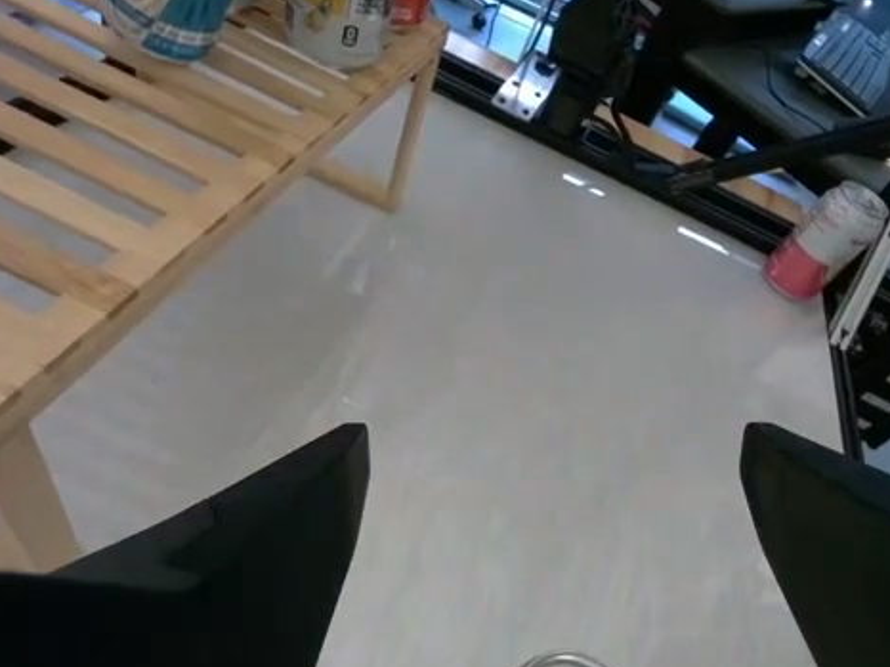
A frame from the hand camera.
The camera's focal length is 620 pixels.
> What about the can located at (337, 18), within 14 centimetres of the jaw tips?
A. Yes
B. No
B.
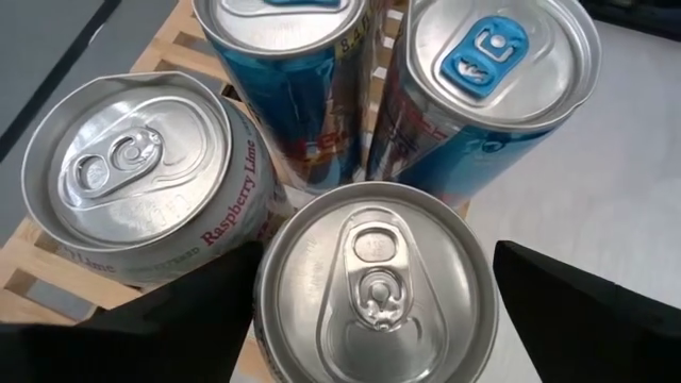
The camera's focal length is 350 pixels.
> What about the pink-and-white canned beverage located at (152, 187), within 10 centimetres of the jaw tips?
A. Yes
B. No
A.
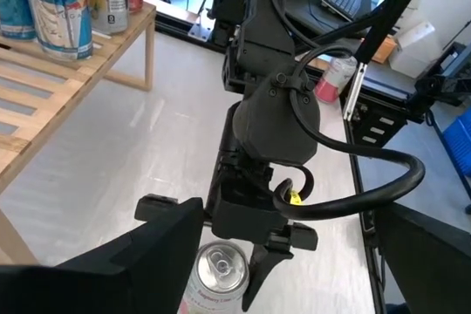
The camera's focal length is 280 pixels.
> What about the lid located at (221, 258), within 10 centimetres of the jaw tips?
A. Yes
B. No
B.
